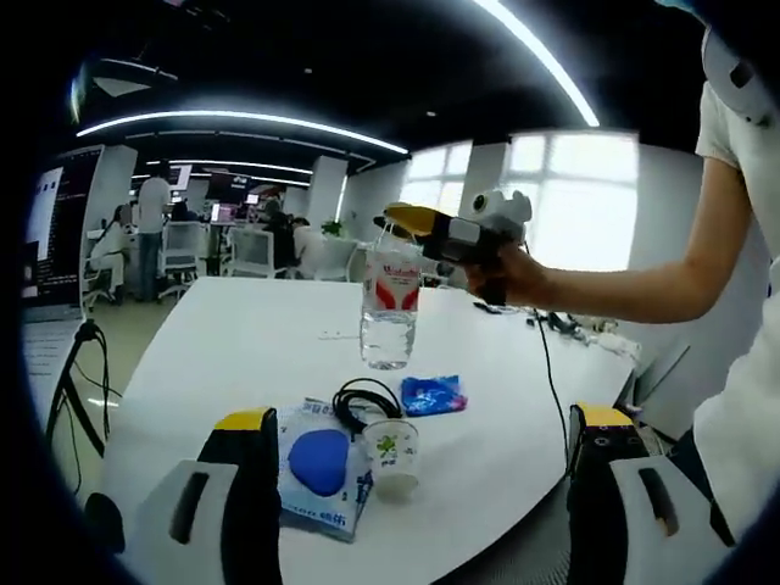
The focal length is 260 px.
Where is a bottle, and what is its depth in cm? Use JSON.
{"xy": [391, 285], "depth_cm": 24.6}
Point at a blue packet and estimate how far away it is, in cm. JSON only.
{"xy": [427, 396], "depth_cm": 45.3}
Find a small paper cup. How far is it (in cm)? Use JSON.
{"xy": [391, 439], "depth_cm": 27.6}
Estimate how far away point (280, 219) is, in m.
2.153
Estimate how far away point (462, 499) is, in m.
0.254
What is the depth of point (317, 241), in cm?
215.4
